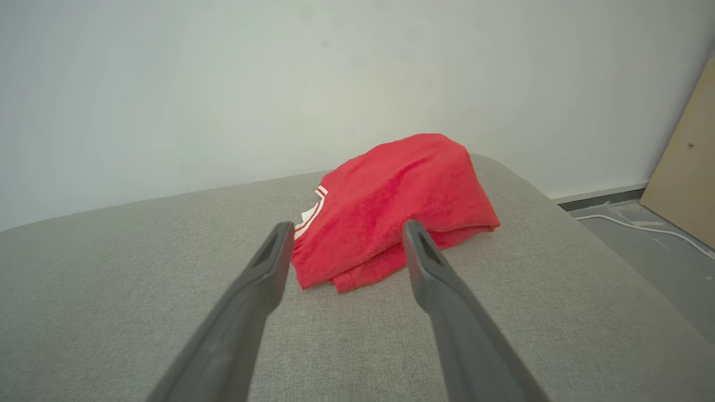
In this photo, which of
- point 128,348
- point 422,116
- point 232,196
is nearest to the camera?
point 128,348

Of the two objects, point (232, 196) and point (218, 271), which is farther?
point (232, 196)

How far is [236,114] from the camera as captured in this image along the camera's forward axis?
56.1 centimetres

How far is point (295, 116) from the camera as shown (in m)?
0.575

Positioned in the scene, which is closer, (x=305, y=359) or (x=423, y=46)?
(x=305, y=359)

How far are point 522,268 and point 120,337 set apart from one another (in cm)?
37.2

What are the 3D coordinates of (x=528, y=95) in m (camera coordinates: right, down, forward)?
(0.373, -0.227, 0.584)

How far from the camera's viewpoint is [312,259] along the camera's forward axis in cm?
23.9

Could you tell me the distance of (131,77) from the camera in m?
0.500

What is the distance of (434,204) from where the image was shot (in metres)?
0.249

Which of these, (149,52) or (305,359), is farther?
(149,52)

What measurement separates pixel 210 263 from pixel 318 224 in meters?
0.147

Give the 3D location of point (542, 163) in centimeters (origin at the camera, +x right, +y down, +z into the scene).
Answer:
(46.3, -9.3, 67.6)

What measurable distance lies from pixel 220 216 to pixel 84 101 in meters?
0.428

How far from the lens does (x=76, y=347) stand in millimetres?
250

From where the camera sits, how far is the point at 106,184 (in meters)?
0.612

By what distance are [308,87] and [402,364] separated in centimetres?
51.0

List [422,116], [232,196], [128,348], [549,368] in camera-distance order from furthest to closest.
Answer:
1. [422,116]
2. [232,196]
3. [128,348]
4. [549,368]

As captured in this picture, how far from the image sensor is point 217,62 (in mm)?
505

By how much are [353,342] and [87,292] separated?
0.329 m

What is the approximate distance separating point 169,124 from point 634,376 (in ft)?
2.411

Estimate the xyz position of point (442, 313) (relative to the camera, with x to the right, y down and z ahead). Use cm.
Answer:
(2.2, 3.0, 7.2)

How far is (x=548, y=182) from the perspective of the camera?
70.9cm
